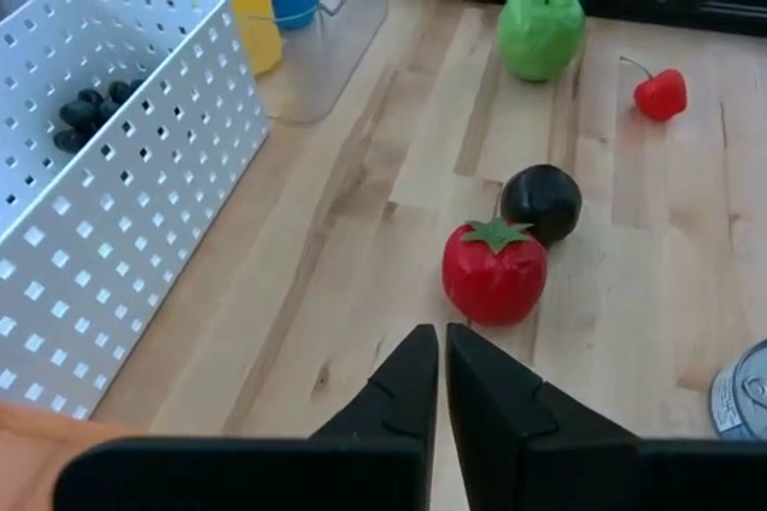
Give your best guess for how wide the red tomato at (494, 257) is.
Answer:
6.3 cm
Could you figure out which of the red tomato at (494, 257) and the dark round fruit at (541, 193) is farther away?
Answer:
The dark round fruit
Distance, the red tomato at (494, 257) to the dark round fruit at (541, 193)?
Answer:
7.6 cm
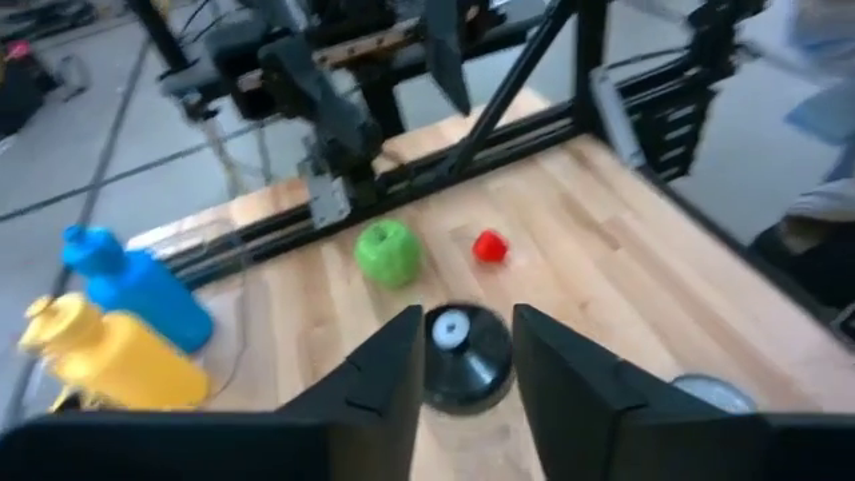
Give your best guess for how wide the apple at (388, 251) is.
Answer:
8.5 cm
Distance, the apple at (388, 251) to the bottle at (131, 285)?
Answer:
26.9 cm
